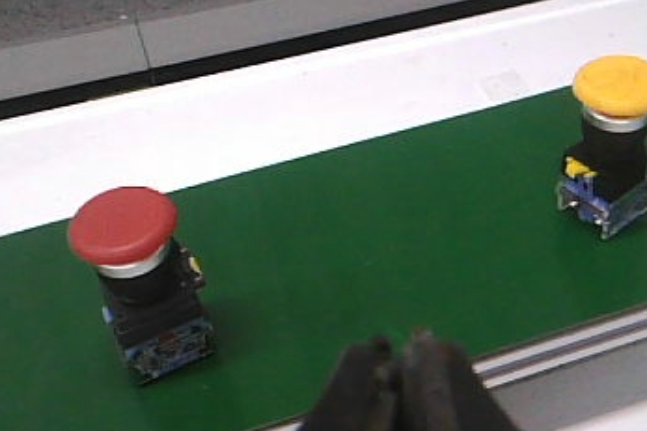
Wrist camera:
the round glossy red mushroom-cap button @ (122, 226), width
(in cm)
Around 3.7cm, I'd say.

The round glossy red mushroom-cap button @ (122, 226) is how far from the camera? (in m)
Estimated at 0.325m.

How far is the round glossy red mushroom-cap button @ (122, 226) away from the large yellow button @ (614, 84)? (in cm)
About 19.8cm, straight-line.

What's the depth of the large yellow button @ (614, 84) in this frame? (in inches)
Somewhere near 14.5in.

